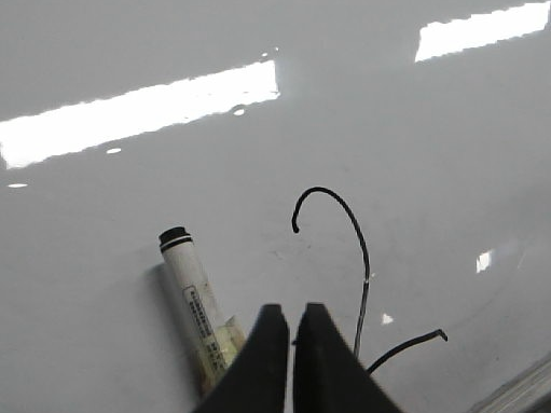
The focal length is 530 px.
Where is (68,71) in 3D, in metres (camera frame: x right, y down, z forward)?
(-0.105, -0.069, 0.275)

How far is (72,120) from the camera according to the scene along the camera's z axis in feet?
0.878

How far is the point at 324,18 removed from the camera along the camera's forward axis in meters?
0.350

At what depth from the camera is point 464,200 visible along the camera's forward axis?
1.125 ft

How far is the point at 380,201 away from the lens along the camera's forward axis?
319mm

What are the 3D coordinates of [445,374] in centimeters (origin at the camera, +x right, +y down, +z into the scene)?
(9.4, 9.2, 29.4)

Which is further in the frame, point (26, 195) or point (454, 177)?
point (454, 177)

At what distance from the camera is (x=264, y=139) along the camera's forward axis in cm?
30.4

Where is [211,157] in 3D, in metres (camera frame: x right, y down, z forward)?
(-0.034, -0.026, 0.288)

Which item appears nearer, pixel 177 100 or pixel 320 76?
pixel 177 100

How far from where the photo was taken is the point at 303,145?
312 mm

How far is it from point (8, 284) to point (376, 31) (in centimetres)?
27.4

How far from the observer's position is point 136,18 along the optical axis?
300mm

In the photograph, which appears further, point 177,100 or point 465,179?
point 465,179

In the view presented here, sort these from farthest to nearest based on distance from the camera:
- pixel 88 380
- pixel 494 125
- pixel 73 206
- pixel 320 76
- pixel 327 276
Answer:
pixel 494 125 > pixel 320 76 > pixel 327 276 > pixel 73 206 > pixel 88 380

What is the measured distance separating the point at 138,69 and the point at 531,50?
1.049ft

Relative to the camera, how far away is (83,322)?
23.7cm

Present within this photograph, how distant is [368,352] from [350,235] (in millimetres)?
64

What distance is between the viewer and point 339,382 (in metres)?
0.082

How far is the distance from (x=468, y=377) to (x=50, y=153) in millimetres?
250

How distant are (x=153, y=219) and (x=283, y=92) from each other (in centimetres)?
11.3

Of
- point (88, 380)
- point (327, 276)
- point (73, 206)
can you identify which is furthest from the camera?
point (327, 276)

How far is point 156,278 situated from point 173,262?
1.5 cm
